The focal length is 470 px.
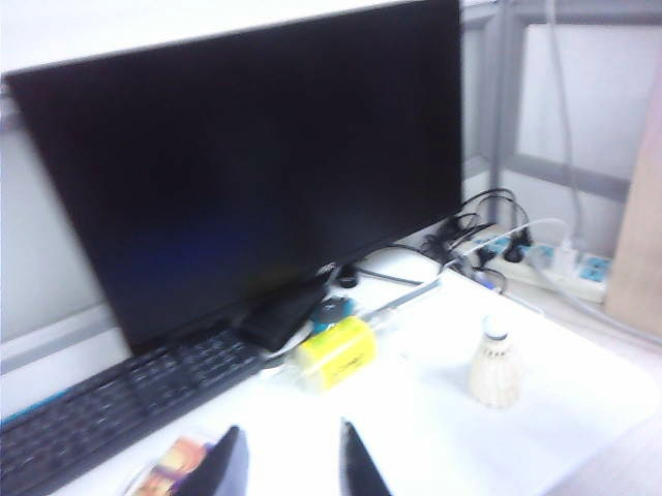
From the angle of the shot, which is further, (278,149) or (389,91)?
(389,91)

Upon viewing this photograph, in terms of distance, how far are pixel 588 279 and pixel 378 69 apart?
490 mm

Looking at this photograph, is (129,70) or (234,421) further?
(234,421)

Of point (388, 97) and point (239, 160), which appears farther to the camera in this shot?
point (388, 97)

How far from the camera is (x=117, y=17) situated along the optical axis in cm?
52.2

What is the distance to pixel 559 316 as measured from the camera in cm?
75.9

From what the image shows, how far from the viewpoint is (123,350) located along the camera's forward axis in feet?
2.137

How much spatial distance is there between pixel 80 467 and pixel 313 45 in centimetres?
53.6

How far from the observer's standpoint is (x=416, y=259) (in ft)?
2.766

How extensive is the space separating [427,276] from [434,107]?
0.904 ft

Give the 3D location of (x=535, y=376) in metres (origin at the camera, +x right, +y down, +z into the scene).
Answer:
(0.241, 0.158, 0.582)

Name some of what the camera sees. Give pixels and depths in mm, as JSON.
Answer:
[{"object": "keyboard", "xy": [124, 398], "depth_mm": 587}]

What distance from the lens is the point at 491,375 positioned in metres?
0.537

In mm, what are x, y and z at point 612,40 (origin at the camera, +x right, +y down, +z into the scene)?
(416, -318, 717)

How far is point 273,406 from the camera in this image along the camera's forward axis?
1.922 feet

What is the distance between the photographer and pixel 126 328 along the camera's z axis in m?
0.539

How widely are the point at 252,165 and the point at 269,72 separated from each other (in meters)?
0.105

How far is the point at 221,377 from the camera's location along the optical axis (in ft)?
1.968
